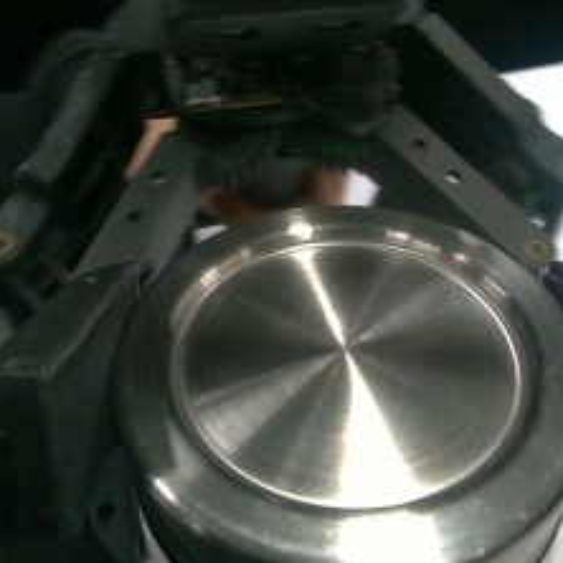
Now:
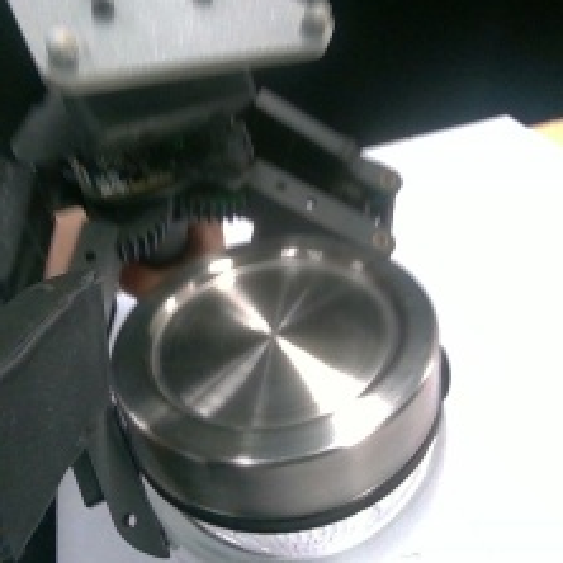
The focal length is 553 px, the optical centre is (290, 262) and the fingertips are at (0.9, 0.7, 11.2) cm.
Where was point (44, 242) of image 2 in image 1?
[123, 147]
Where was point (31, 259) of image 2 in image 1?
[101, 164]
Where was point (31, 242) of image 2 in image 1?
[105, 144]
